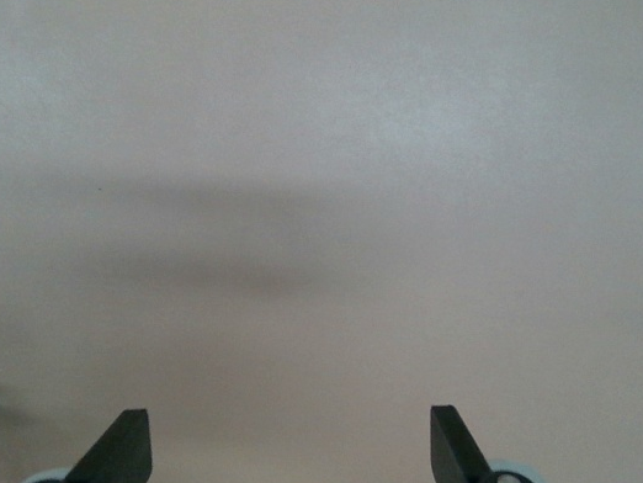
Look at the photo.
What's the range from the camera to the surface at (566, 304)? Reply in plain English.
The range from the camera to the surface at (566, 304) is 22.4 inches.
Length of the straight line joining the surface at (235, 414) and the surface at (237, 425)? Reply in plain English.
The real-world distance between the surface at (235, 414) and the surface at (237, 425) is approximately 0.6 inches.
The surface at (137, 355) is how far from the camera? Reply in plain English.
In this image, the depth of the surface at (137, 355) is roughly 23.5 inches.
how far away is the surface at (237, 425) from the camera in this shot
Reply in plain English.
The distance from the camera to the surface at (237, 425) is 24.0 inches.
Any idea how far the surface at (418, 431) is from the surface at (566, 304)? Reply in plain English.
The real-world distance between the surface at (418, 431) and the surface at (566, 304) is approximately 9.5 inches.
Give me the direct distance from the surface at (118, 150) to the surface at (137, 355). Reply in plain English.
The segment joining the surface at (118, 150) and the surface at (137, 355) has a length of 9.9 inches.
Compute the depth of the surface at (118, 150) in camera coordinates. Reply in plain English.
The distance between the camera and the surface at (118, 150) comes out to 21.7 inches.
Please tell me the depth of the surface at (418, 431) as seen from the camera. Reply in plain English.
The surface at (418, 431) lies at roughly 23.8 inches from the camera.
